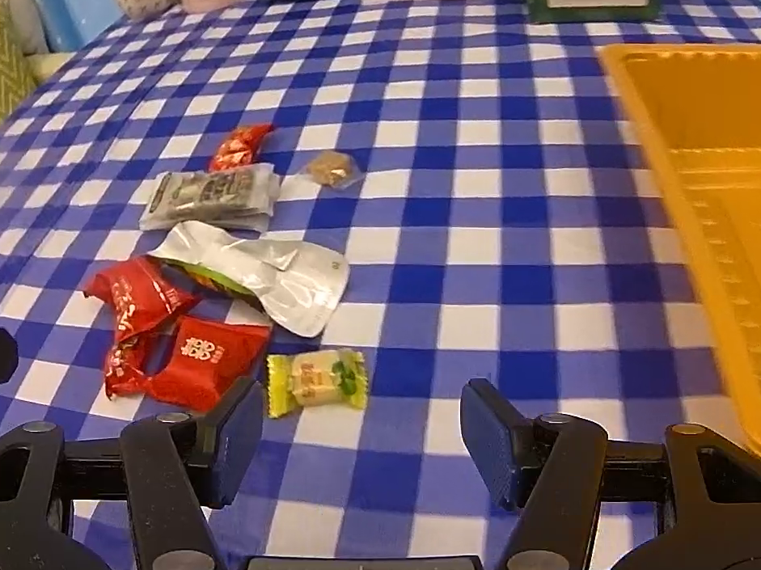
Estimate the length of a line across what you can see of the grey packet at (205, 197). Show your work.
Physical size ≈ 8.5 cm
Opposite edges: (151, 197), (281, 197)
Apparent size = 281 − 151 = 130 px
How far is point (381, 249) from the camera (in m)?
0.333
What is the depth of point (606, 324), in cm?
26.9
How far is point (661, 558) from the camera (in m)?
0.054
